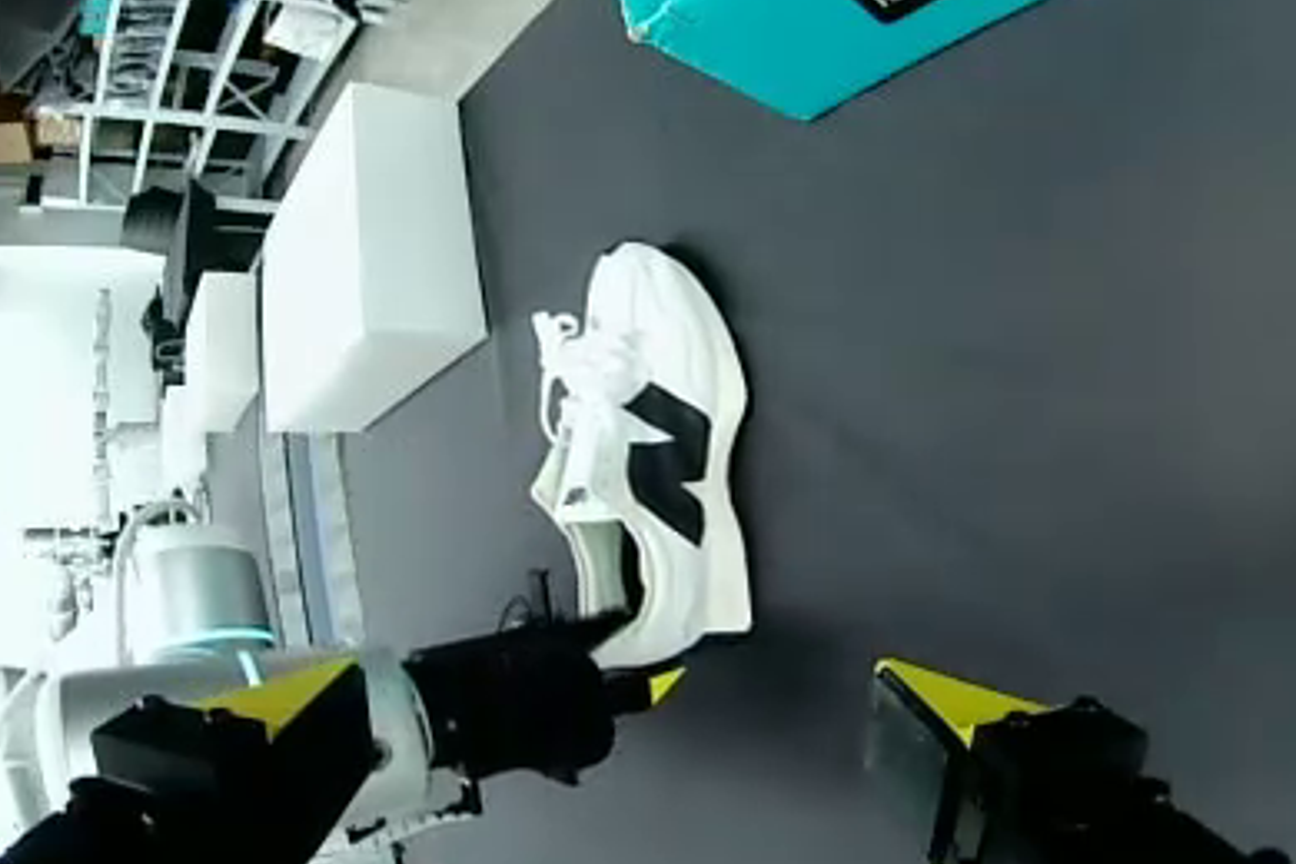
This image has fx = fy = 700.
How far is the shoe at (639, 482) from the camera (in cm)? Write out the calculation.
True size ≈ 28.1 cm
Opposite edges: (636, 244), (643, 662)
Apparent size = √((643 - 636)² + (662 - 244)²) = 418 px
Depth = focal length × true size / apparent size = 700 × 28.1 / 418 = 47.1 cm
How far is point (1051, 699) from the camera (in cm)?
30.7
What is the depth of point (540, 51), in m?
0.640
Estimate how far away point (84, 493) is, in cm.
350.0
